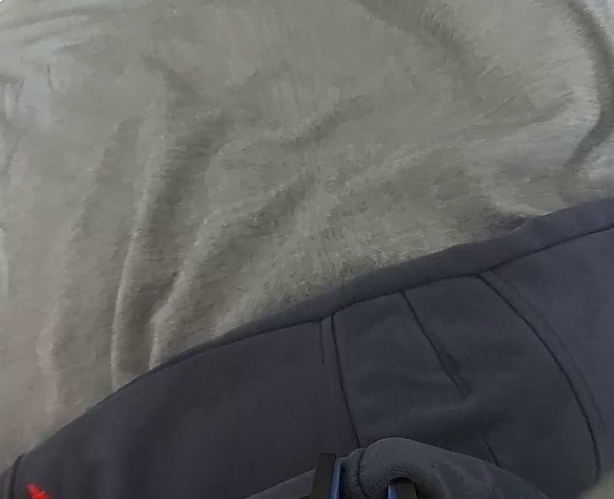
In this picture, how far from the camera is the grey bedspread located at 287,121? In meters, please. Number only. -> 0.231
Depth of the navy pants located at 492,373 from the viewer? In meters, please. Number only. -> 0.145
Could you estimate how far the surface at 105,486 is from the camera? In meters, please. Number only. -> 0.153
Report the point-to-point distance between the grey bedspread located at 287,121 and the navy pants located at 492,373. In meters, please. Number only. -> 0.168
